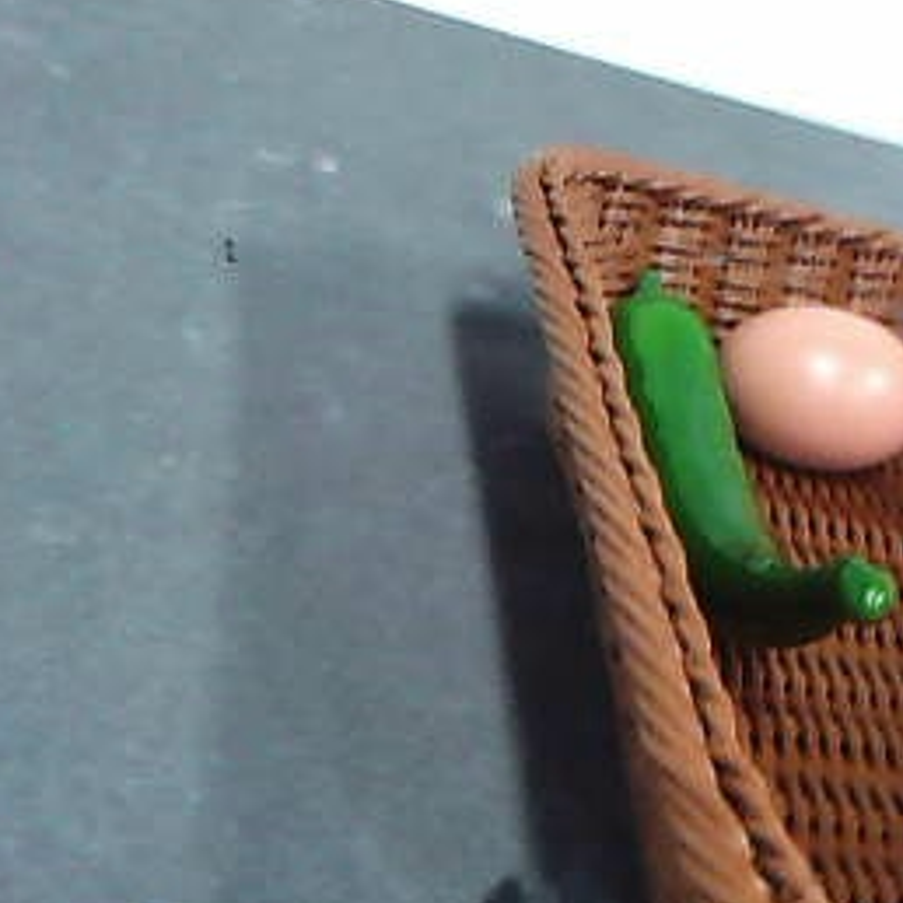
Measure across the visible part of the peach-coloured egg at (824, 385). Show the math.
True size ≈ 4.5 cm
Edges: (824, 306), (824, 470)
Size in the image = 470 - 306 = 164 px
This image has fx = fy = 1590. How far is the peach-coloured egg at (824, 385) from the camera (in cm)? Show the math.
Depth = focal length * true size / size in the image = 1590 * 4.5 / 164 = 43.6 cm
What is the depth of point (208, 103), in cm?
55.0
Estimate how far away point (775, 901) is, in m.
0.221
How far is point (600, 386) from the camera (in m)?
0.323
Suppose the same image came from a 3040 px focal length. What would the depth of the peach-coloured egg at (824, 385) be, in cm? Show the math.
Depth = focal length * true size / size in the image = 3040 * 4.5 / 164 = 83.4 cm
